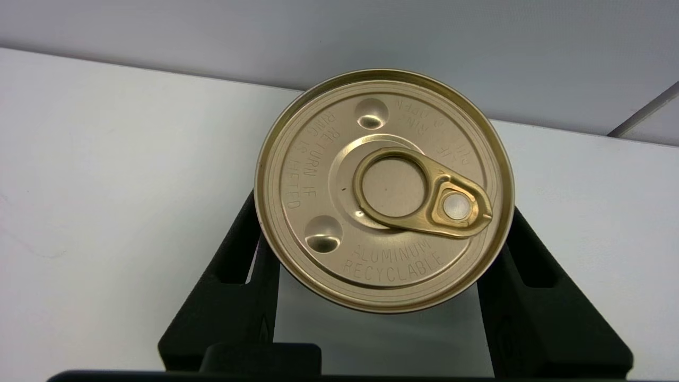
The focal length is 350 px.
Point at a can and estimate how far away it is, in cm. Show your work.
Pixel: (385, 178)
Endpoints: (254, 191), (513, 191)
Size in pixels = 513 − 254 = 259 px
Physical size ≈ 6.8 cm
Distance = focal length × physical size / size in pixels = 350 × 6.8 / 259 = 9.2 cm
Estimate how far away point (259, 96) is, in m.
0.153
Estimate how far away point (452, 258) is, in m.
0.085
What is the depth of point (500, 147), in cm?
9.3
